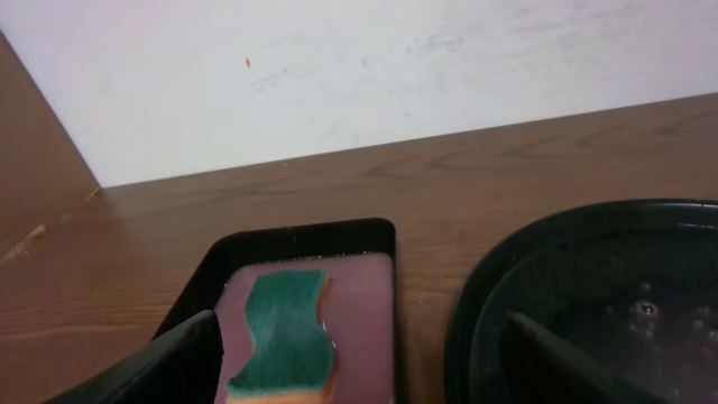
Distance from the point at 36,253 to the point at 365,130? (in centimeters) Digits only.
50.9

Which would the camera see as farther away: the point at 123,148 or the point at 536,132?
point at 123,148

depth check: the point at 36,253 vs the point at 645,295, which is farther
point at 36,253

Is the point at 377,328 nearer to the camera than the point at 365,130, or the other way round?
point at 377,328

